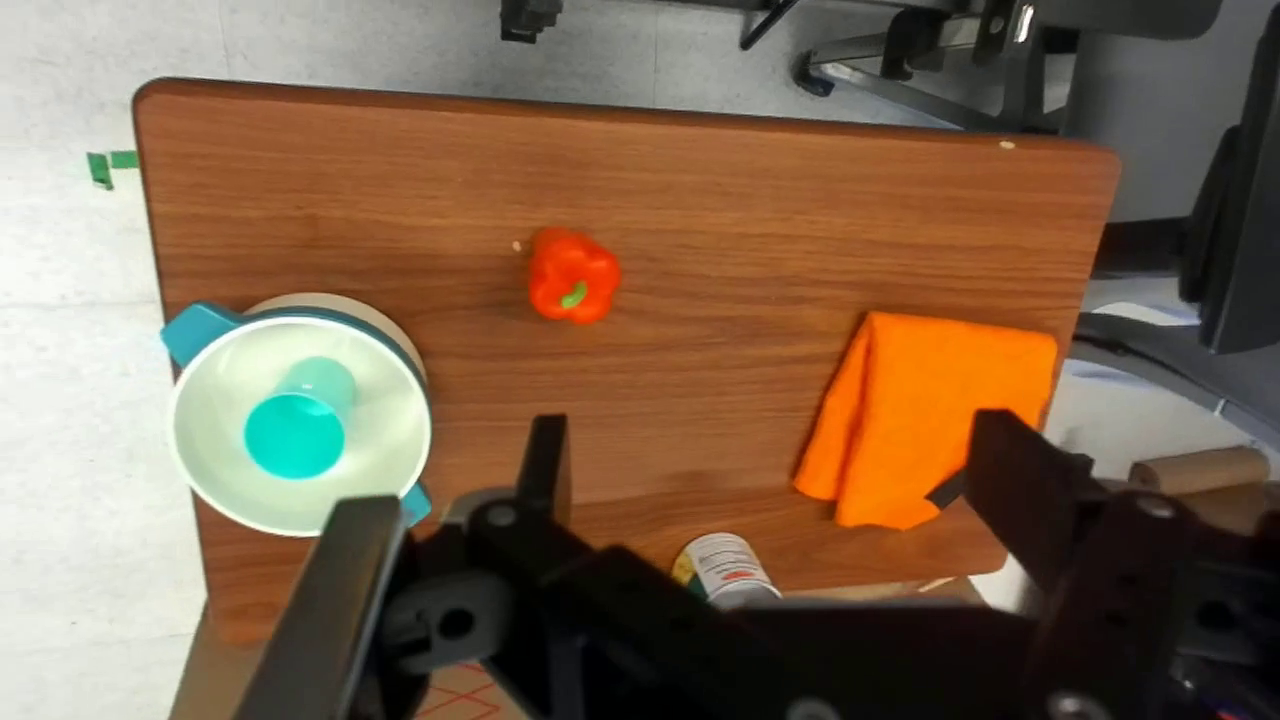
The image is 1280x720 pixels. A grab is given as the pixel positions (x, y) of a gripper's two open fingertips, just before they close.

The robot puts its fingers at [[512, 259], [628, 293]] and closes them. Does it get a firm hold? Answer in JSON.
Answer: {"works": true}

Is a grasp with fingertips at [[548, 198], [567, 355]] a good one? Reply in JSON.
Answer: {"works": true}

